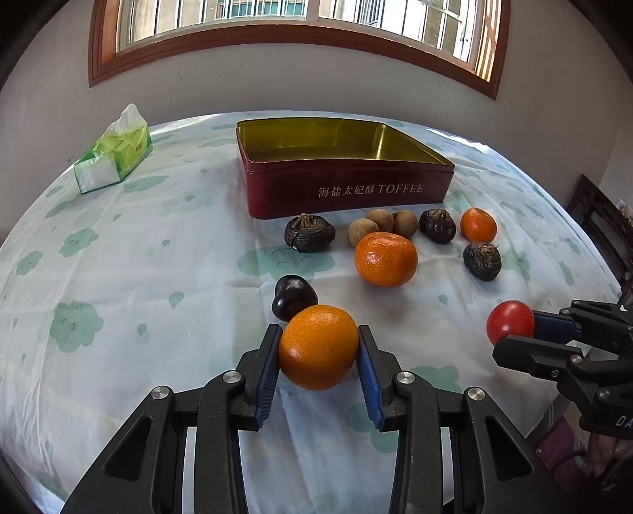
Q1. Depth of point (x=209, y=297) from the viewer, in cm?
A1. Roughly 14.2 cm.

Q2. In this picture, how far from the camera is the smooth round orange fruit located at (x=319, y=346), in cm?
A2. It's roughly 9.5 cm from the lens.

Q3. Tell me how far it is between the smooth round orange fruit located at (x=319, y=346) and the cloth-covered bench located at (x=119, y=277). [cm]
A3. About 16.2 cm, straight-line.

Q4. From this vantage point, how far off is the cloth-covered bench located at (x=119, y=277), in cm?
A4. Roughly 14.1 cm.

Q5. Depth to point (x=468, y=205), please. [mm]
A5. About 262 mm from the camera.

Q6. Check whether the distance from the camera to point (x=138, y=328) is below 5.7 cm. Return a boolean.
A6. false

